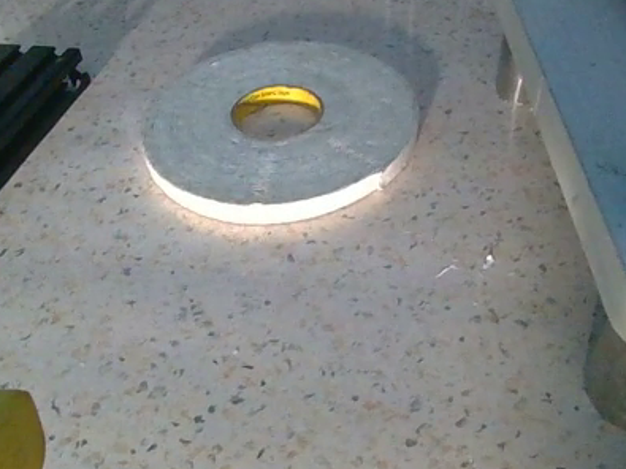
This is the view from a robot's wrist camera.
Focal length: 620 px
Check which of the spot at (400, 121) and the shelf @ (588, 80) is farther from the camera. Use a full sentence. Given the spot at (400, 121) and the shelf @ (588, 80), the farther one from the lens is the spot at (400, 121).
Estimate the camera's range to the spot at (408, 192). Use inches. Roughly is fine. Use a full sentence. The spot at (408, 192) sits 10 in from the camera.
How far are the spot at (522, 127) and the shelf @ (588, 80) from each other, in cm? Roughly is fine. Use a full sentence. The Euclidean distance from the spot at (522, 127) to the shelf @ (588, 80) measures 9 cm.
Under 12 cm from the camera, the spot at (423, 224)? no
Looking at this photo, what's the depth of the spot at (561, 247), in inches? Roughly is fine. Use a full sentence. The range from the camera to the spot at (561, 247) is 9 in.
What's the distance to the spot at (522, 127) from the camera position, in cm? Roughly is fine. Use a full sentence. The spot at (522, 127) is at a depth of 27 cm.
